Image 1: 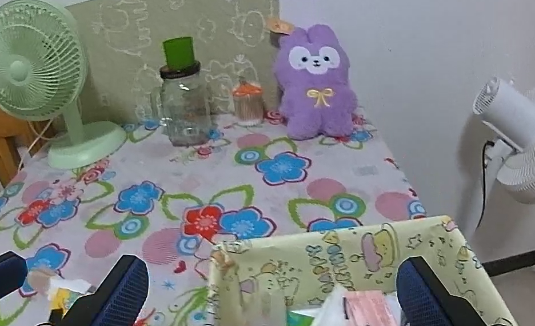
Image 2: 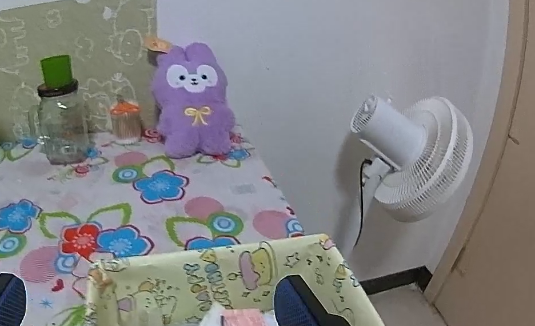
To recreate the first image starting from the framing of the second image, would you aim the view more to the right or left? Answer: Left.
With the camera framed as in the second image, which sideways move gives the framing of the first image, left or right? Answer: Left.
